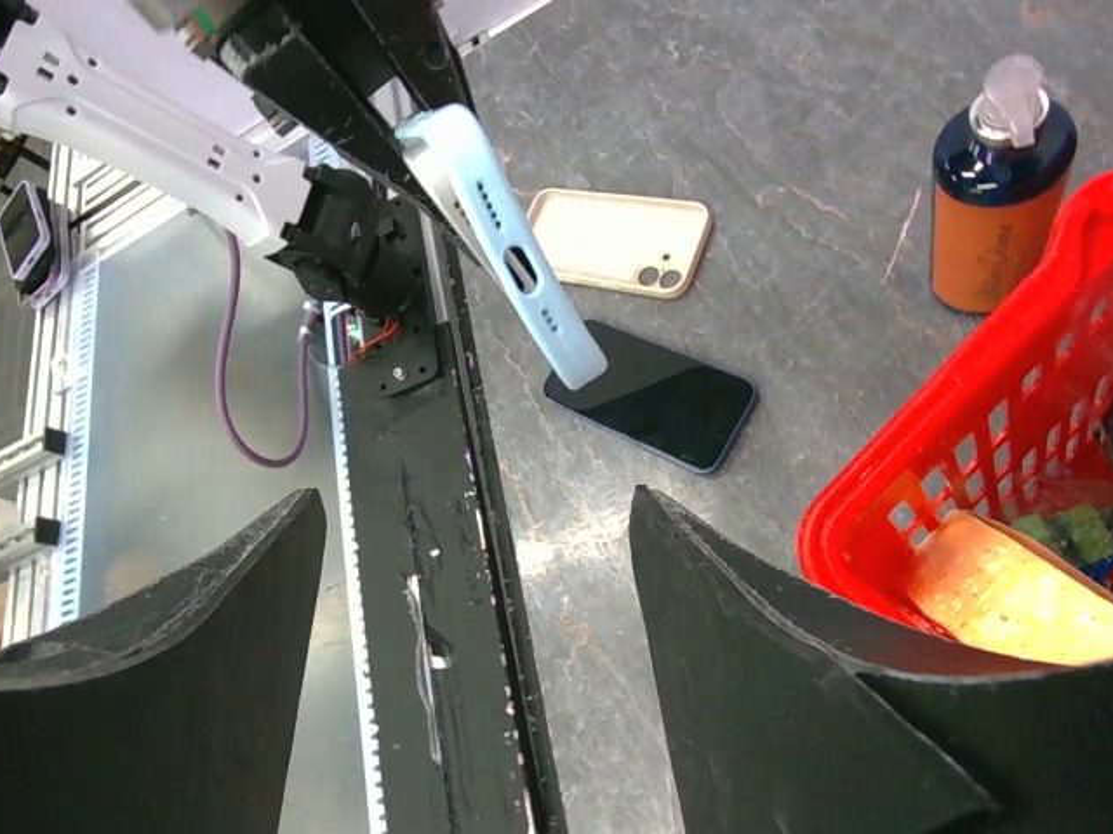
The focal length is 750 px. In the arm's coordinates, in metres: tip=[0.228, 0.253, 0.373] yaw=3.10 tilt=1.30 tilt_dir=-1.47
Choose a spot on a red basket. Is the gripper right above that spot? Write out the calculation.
Red basket: pixel (1082, 348)
Where the gripper would land: (753, 643)
Error right in the picture ≈ 0.147 m
Error up in the picture ≈ 0.074 m
Picture right, in the arm's axes = (cos(yaw), sin(yaw)) = (cos(3.10), sin(3.10)) = (-0.999, 0.042)
Picture up, in the arm's axes = (-sin(yaw), cos(yaw)) = (-0.042, -0.999)
Move = error right × picture right + error up × picture up = 0.147 × (-0.999, 0.042) + 0.074 × (-0.042, -0.999) = (-0.150, -0.068) m
Target = tip + move = (0.228, 0.253) + (-0.150, -0.068) = (0.078, 0.185) m
Distance to move = √((-0.150)² + (-0.068)²) = 0.165 m
Lined up (within 0.02 m)? 0.165 ≥ 0.02, so no
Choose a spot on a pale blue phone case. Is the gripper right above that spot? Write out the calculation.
Pale blue phone case: pixel (451, 157)
Where the gripper would land: (753, 643)
Error right in the picture ≈ 0.001 m
Error up in the picture ≈ 0.076 m
Picture right, in the arm's axes = (cos(yaw), sin(yaw)) = (cos(3.10), sin(3.10)) = (-0.999, 0.042)
Picture up, in the arm's axes = (-sin(yaw), cos(yaw)) = (-0.042, -0.999)
Move = error right × picture right + error up × picture up = 0.001 × (-0.999, 0.042) + 0.076 × (-0.042, -0.999) = (-0.004, -0.076) m
Target = tip + move = (0.228, 0.253) + (-0.004, -0.076) = (0.224, 0.177) m
Distance to move = √((-0.004)² + (-0.076)²) = 0.076 m
Lined up (within 0.02 m)? 0.076 ≥ 0.02, so no
